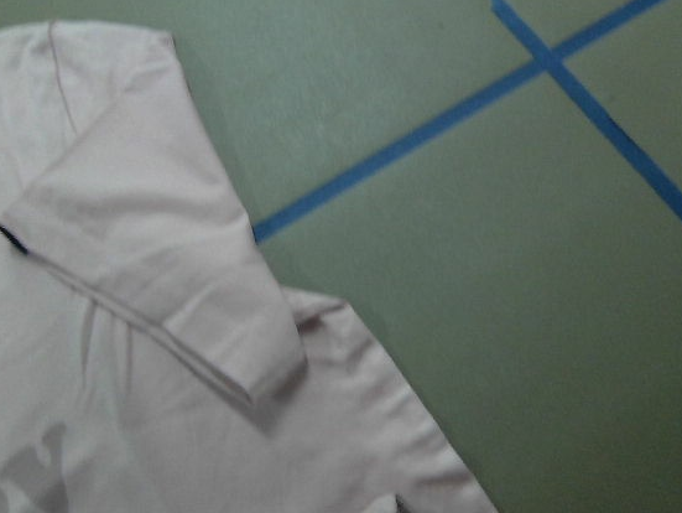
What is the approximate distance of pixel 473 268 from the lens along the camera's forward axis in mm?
279

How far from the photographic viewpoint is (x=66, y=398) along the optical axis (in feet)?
0.909

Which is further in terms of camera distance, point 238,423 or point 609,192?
point 609,192

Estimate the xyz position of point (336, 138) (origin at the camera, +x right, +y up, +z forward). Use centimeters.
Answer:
(-0.3, 6.5, 31.4)

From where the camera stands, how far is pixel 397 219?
0.292 meters

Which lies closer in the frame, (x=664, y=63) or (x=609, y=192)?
(x=609, y=192)

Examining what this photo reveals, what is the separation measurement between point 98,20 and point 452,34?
0.222 meters

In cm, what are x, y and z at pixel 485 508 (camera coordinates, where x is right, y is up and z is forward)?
(6.1, -10.6, 24.0)

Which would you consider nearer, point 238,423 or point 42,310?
point 238,423

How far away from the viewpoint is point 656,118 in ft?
0.972

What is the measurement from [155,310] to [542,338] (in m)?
0.187

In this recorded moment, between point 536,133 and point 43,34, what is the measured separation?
0.308 metres

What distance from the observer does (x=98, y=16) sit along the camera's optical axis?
0.365m

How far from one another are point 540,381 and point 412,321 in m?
0.063

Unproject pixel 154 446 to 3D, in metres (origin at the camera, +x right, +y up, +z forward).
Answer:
(-0.086, -0.088, 0.265)

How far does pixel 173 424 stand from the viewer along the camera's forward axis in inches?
10.52

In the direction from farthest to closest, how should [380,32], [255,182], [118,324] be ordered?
1. [380,32]
2. [255,182]
3. [118,324]

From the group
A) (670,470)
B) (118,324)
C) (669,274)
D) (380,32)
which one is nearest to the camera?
(670,470)

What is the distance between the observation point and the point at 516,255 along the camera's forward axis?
27.9 centimetres

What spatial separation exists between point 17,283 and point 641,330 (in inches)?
12.25

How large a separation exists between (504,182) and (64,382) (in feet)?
0.787

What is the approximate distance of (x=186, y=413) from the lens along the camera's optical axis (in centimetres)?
26.9

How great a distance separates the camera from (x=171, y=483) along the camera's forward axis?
0.848 feet
